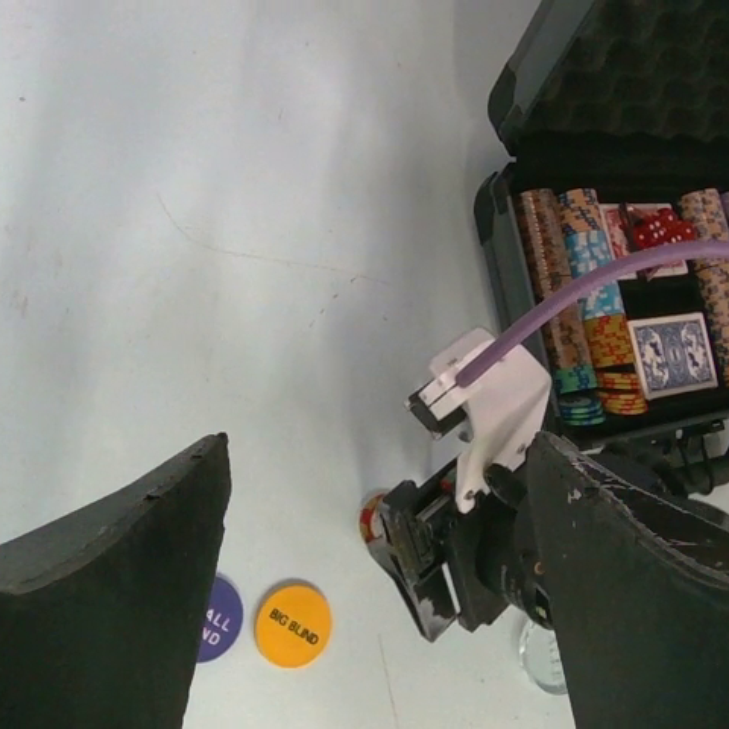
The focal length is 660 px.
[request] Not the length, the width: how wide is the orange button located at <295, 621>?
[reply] around 4.6 cm
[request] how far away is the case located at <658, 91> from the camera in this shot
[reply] around 48.3 cm
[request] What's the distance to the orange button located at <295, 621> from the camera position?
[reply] around 39.5 cm
